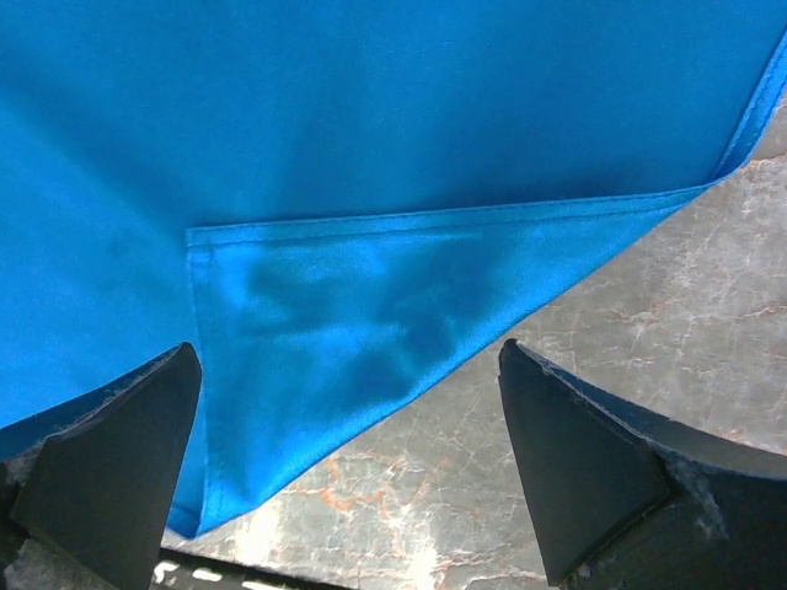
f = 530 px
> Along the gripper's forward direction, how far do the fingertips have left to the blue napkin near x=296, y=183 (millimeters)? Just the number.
59
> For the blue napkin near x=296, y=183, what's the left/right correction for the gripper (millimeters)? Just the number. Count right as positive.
-17
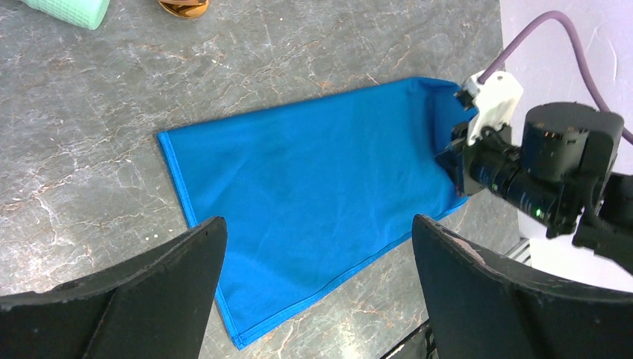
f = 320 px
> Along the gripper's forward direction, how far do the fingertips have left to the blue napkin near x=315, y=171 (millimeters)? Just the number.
180
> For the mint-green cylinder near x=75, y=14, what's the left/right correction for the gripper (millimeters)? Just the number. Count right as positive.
-175
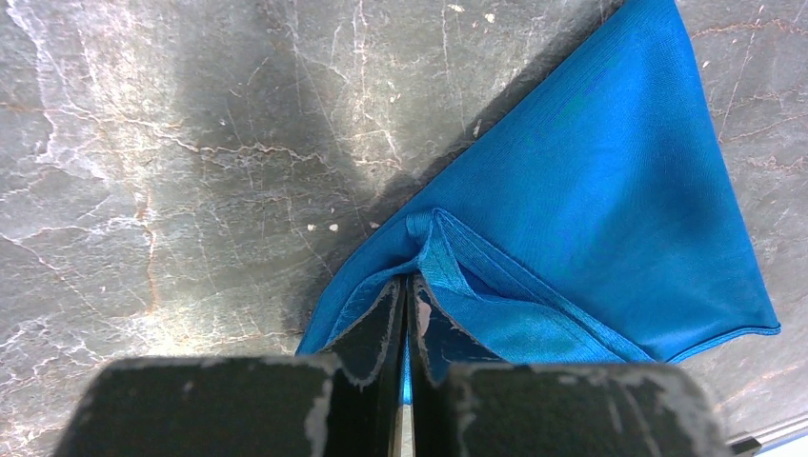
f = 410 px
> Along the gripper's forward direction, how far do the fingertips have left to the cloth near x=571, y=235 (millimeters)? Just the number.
27
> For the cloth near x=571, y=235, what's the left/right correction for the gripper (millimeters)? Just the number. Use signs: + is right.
+70
